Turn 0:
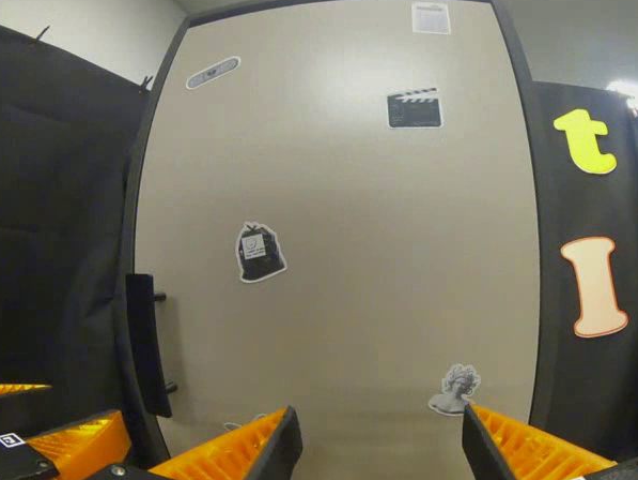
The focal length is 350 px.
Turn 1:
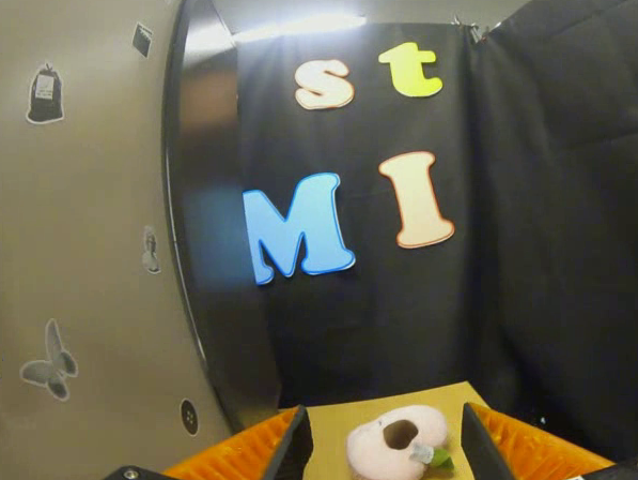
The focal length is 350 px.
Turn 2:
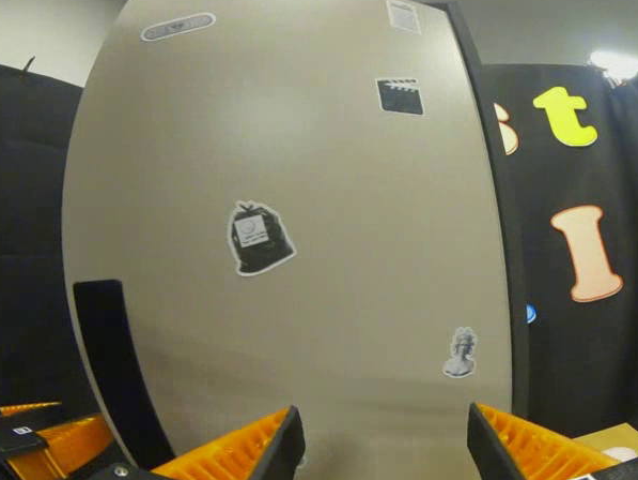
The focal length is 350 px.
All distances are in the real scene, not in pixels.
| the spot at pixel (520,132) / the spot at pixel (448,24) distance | 72 centimeters |
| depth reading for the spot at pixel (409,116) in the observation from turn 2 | 26 centimeters |
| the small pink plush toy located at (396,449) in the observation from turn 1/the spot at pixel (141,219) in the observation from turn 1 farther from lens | the small pink plush toy located at (396,449) in the observation from turn 1 |
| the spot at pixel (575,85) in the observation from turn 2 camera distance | 84 centimeters |
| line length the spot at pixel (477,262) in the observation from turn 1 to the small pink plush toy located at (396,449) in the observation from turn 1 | 57 centimeters |
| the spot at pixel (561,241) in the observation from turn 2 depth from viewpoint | 72 centimeters |
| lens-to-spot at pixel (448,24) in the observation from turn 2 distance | 31 centimeters |
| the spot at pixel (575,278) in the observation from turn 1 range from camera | 59 centimeters |
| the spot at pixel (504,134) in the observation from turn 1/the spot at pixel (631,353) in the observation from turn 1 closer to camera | the spot at pixel (631,353) in the observation from turn 1 |
